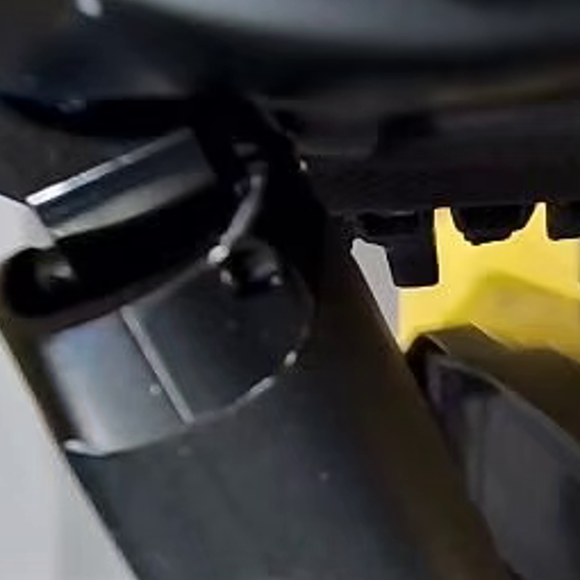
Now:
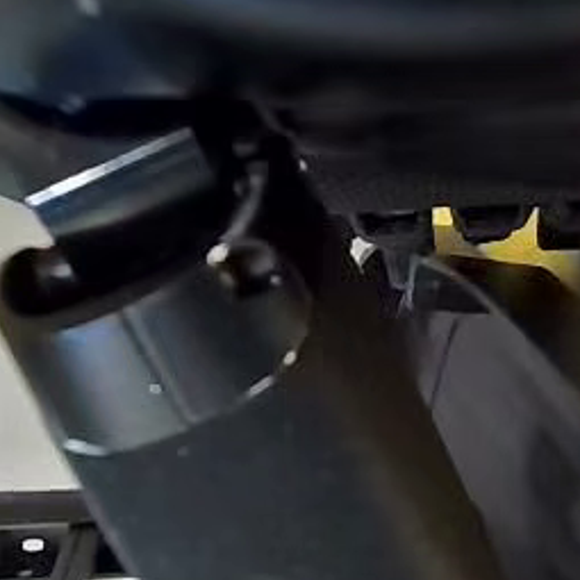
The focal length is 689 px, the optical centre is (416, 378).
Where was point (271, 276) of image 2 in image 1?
on the gripper
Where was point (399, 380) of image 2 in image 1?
on the gripper
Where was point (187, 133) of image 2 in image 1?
on the gripper
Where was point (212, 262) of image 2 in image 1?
on the gripper
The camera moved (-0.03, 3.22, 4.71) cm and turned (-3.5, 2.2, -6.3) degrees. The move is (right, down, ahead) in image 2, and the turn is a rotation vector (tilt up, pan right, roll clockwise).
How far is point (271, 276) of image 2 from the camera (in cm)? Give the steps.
In image 1: it moves with the camera, so can't triangulate
Depth ≈ 5.1 cm
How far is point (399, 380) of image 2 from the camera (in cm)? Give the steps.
In image 1: it moves with the camera, so can't triangulate
Depth ≈ 6.1 cm
